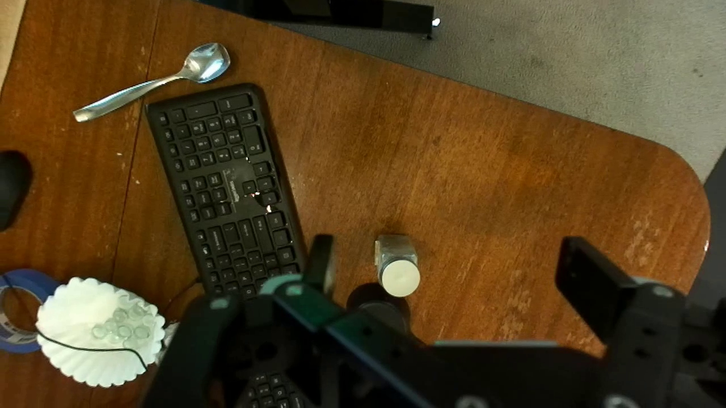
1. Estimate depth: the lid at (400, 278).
450 mm.
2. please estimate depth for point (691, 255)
567 mm.
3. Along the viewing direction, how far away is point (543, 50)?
1261 mm.
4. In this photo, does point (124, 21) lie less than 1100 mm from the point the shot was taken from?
Yes.
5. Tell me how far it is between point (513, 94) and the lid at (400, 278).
1020 mm.
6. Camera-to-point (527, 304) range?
577 mm.
